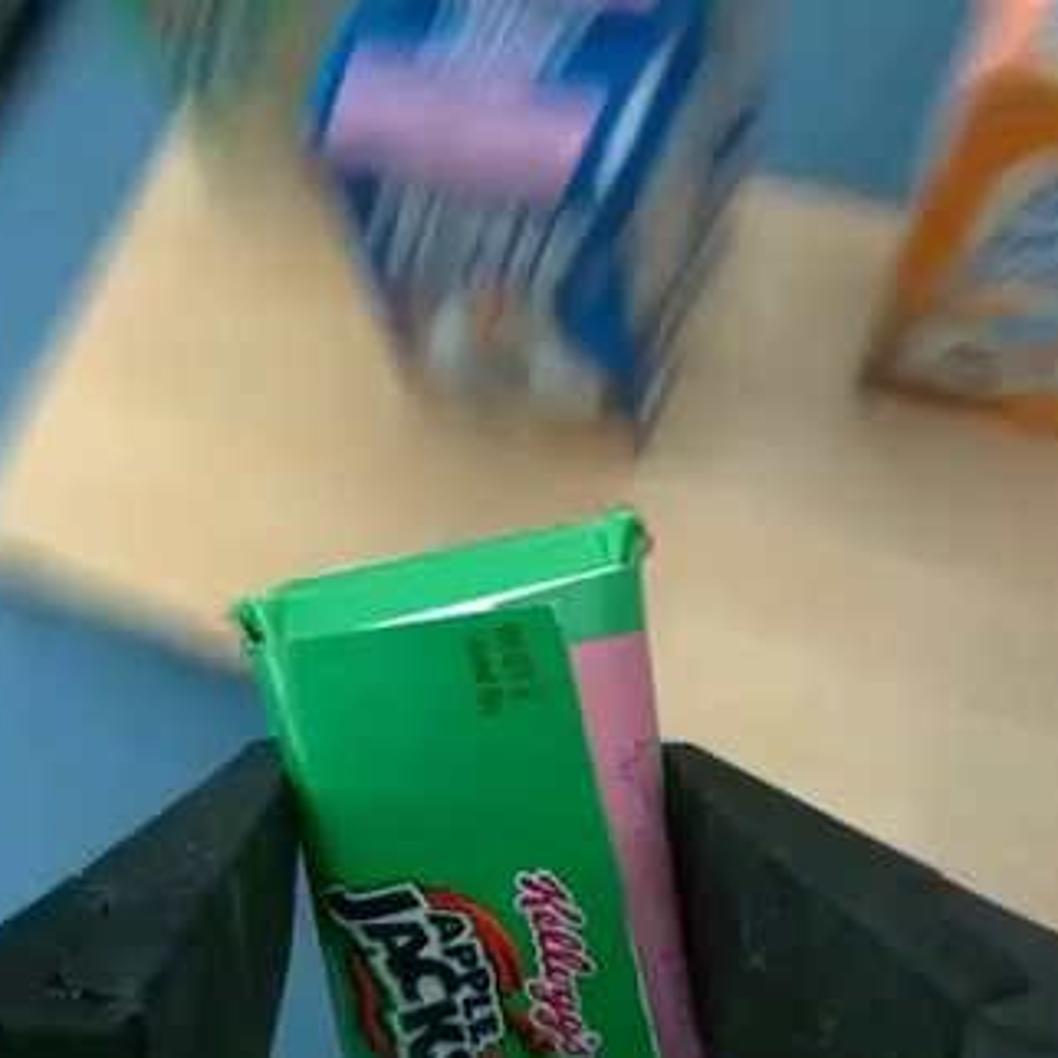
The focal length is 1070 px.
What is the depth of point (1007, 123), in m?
0.203
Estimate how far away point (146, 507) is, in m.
0.347
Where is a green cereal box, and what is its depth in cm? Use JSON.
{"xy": [455, 658], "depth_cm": 9.3}
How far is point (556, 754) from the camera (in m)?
0.092
